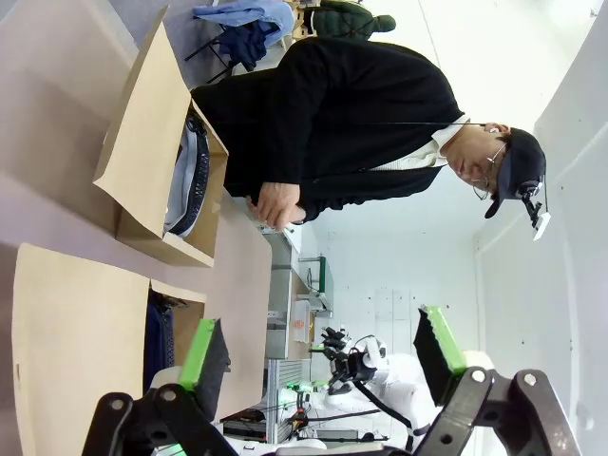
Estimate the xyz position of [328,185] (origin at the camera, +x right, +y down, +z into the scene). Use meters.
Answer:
(0.058, -0.112, 0.808)

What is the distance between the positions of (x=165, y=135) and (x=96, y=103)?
0.391 feet

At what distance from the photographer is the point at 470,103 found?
8.321ft

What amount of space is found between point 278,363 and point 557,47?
9.776 feet

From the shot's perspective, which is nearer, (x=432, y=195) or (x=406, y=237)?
(x=432, y=195)

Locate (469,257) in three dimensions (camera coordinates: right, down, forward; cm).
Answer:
(191.3, 28.7, 365.7)

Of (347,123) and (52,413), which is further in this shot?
(347,123)

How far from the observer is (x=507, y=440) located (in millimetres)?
81

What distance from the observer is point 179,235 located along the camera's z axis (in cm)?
53.7

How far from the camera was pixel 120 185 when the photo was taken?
0.320 m

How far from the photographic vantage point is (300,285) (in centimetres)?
239.1

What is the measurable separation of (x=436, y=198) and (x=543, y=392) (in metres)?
3.566

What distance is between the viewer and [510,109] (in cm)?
243.2

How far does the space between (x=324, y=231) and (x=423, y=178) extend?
3363mm

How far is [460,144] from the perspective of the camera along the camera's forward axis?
70.7 centimetres

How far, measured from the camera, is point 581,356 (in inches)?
61.37

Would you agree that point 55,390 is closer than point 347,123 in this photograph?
Yes

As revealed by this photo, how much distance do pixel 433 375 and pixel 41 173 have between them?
0.426 meters

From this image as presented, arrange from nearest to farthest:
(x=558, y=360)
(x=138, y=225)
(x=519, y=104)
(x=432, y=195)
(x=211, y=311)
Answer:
(x=138, y=225)
(x=211, y=311)
(x=558, y=360)
(x=519, y=104)
(x=432, y=195)

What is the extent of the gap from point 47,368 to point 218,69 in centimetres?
246.0

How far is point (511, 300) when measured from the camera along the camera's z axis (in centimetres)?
269.5

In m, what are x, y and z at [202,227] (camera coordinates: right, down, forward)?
(-0.194, -0.011, 0.644)

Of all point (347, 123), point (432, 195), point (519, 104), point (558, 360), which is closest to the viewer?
point (347, 123)
